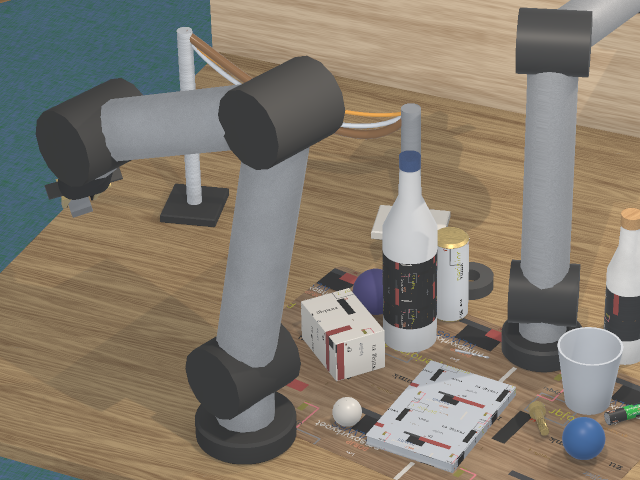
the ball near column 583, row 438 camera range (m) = 3.1
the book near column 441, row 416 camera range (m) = 3.2
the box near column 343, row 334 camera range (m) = 3.3
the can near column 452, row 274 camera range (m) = 3.4
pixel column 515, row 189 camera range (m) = 3.7
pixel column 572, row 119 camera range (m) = 3.1
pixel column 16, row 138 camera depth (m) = 5.4
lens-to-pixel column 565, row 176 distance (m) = 3.2
